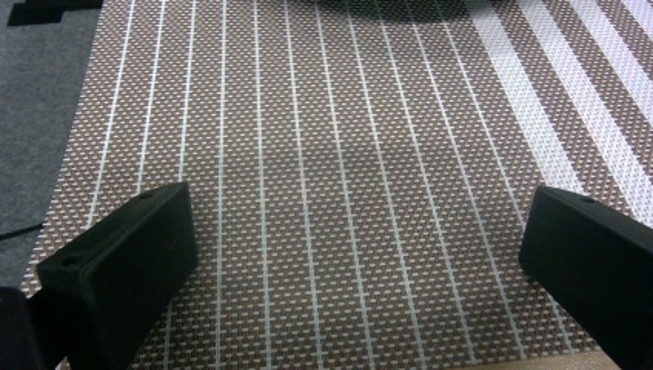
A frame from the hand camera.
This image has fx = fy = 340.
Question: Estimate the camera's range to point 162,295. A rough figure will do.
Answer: Point 162,295 sits about 7 cm away.

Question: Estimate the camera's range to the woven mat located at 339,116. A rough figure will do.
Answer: The woven mat located at 339,116 sits about 12 cm away.

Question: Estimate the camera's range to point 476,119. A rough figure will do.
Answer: Point 476,119 sits about 12 cm away.

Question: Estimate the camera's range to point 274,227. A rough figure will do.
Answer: Point 274,227 sits about 10 cm away.

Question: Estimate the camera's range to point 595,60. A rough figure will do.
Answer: Point 595,60 sits about 13 cm away.

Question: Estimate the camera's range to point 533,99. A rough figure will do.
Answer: Point 533,99 sits about 12 cm away.

